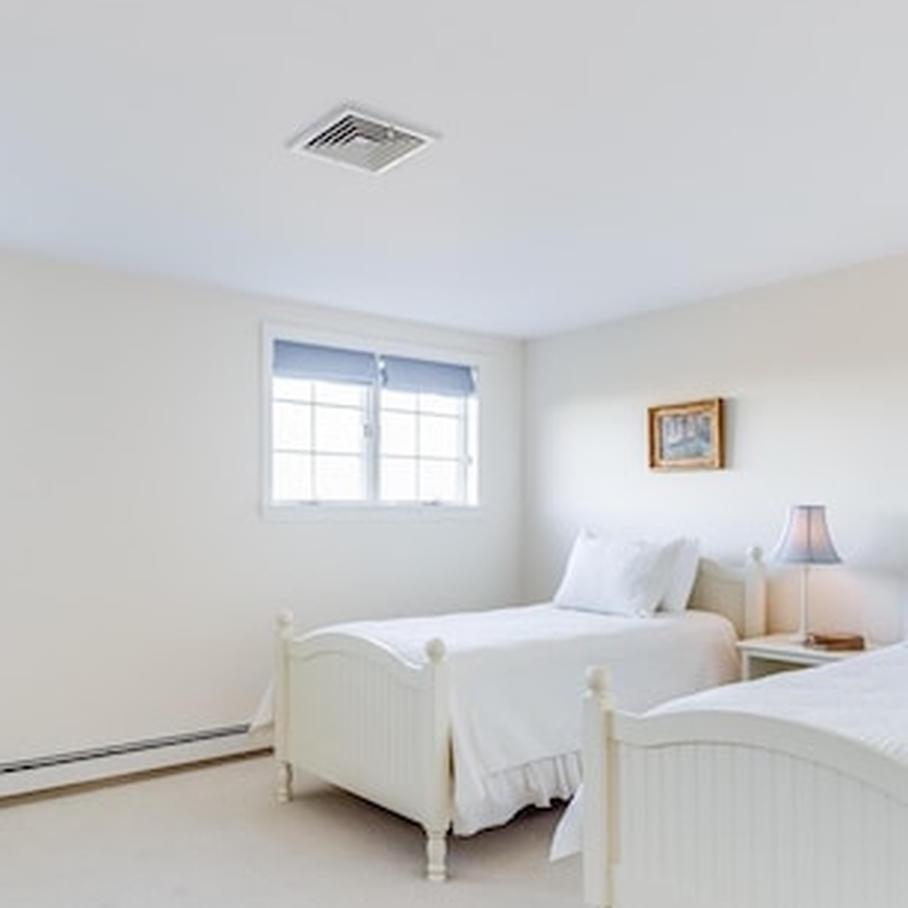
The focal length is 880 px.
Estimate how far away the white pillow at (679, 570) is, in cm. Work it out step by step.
Endpoints: (692, 537), (672, 613)
Real size ≈ 36.5 cm
Apparent size = √((692 - 672)² + (613 - 537)²) = 79 px
Depth = focal length × real size / apparent size = 880 × 36.5 / 79 = 406.6 cm
